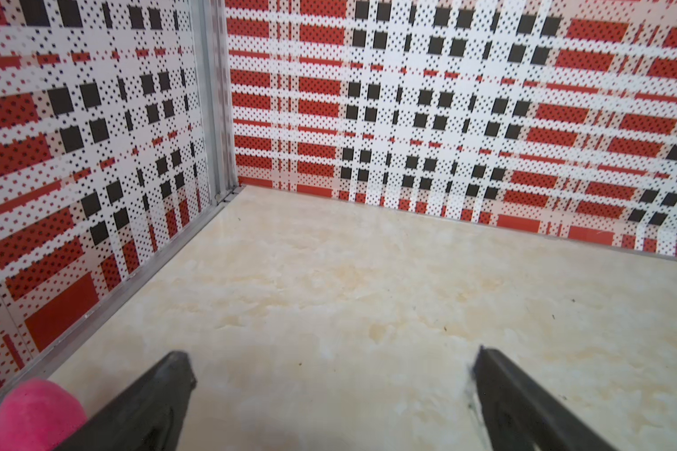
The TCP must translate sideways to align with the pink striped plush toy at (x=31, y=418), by 5.7 inches to the left.
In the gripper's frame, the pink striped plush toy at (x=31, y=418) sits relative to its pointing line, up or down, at 2.7 inches down.
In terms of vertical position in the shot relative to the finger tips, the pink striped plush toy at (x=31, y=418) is further down.
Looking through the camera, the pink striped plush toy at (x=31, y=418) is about 5.7 inches away.
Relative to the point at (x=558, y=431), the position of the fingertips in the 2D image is higher.
